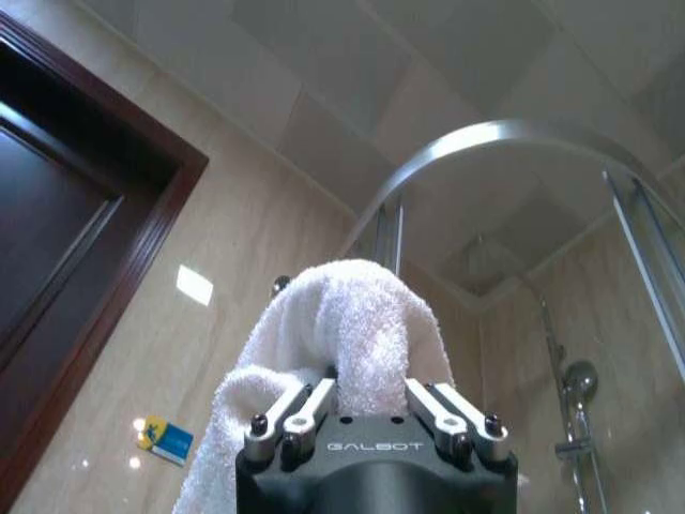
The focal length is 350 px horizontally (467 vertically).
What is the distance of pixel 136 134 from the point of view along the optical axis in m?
1.265

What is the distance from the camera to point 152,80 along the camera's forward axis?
4.489 ft

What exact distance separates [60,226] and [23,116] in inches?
13.93

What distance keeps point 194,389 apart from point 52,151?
83.2cm

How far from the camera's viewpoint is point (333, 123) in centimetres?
133.3

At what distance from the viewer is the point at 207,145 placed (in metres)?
1.421

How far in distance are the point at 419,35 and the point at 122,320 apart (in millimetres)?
1095

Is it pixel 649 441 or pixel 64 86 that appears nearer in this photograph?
pixel 649 441

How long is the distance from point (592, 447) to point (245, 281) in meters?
1.169

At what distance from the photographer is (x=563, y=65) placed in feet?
3.485

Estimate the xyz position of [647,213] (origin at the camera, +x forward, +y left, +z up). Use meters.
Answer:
(0.785, -0.672, 0.083)

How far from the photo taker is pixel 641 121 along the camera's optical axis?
111.6 cm

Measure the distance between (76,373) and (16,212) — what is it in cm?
47.8

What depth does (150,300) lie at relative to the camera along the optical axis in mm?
1065

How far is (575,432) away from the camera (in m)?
1.115

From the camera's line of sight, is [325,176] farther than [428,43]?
Yes

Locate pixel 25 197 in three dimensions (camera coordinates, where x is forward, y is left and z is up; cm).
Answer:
(112.5, 104.1, 15.9)

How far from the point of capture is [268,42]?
119.7cm

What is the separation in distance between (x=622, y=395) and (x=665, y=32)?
0.777m

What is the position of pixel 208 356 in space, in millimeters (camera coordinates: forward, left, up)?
(1065, 424, -212)

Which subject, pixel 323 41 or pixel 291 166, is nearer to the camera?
pixel 323 41
